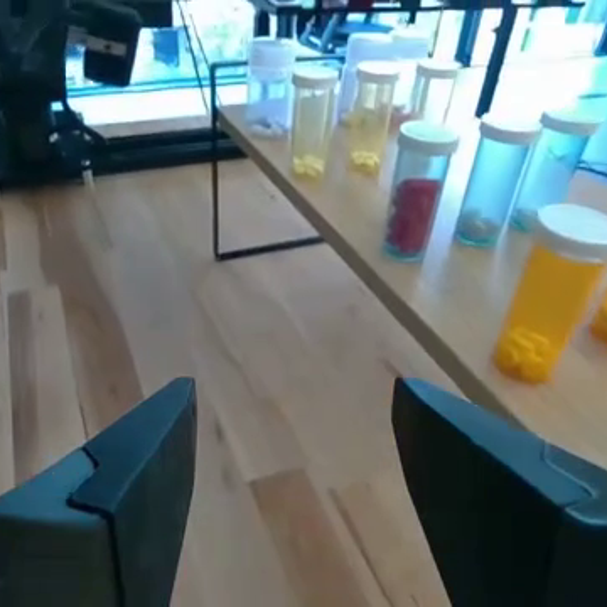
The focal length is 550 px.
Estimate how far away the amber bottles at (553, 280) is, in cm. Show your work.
True size: about 6.5 cm
Edges: (507, 375), (589, 209)
Size in the image = sqrt((589 - 507)^2 + (375 - 209)^2) = 185 px
Distance = focal length * true size / size in the image = 550 * 6.5 / 185 = 19.3 cm
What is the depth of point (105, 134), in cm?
74.4
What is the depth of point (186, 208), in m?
0.610
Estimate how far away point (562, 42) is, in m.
4.341
